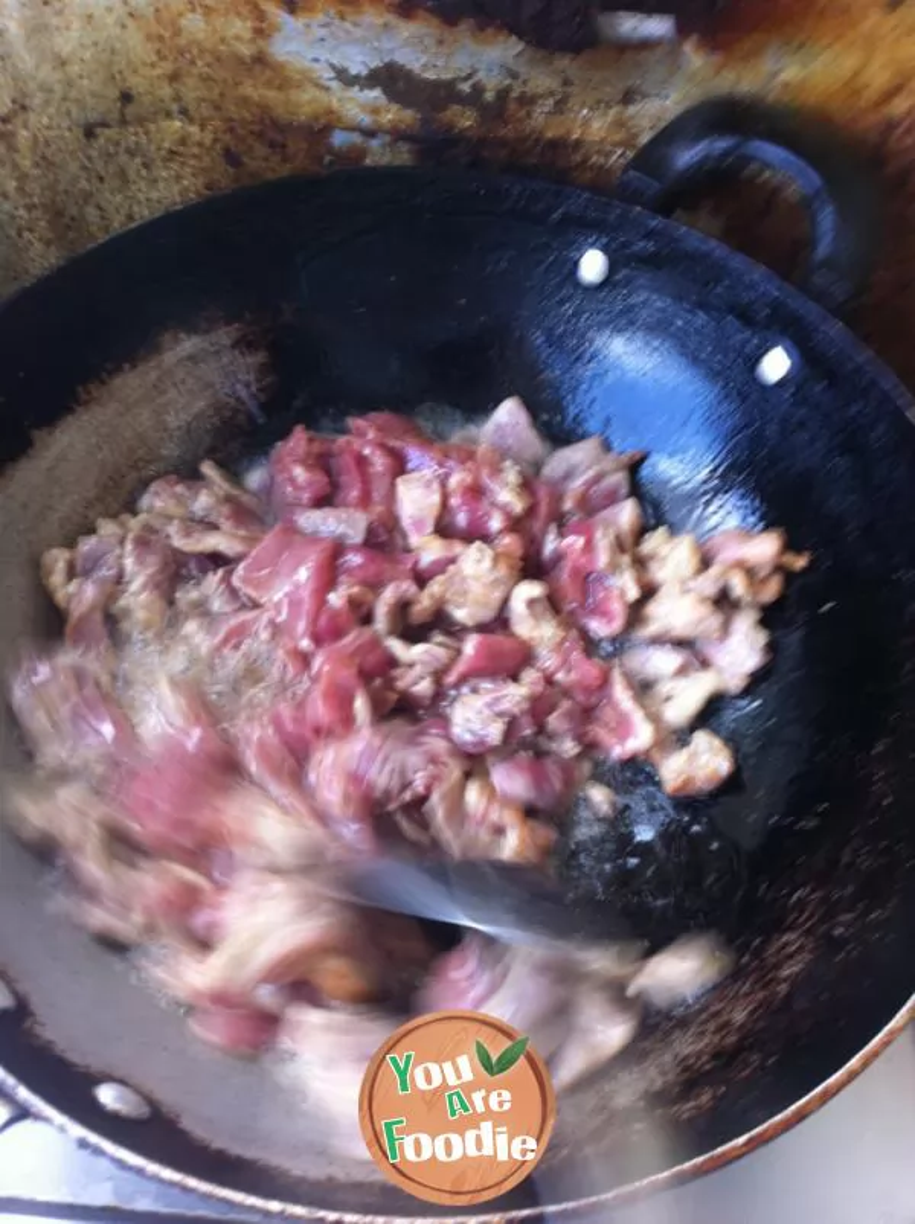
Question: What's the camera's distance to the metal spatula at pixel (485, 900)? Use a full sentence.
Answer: The distance from the camera to the metal spatula at pixel (485, 900) is 51.5 centimeters.

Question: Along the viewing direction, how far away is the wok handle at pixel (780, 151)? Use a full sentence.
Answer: The range from the camera to the wok handle at pixel (780, 151) is 56.1 centimeters.

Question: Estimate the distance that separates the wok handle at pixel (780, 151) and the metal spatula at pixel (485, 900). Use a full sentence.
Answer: The straight-line distance between the wok handle at pixel (780, 151) and the metal spatula at pixel (485, 900) is 26.8 centimeters.

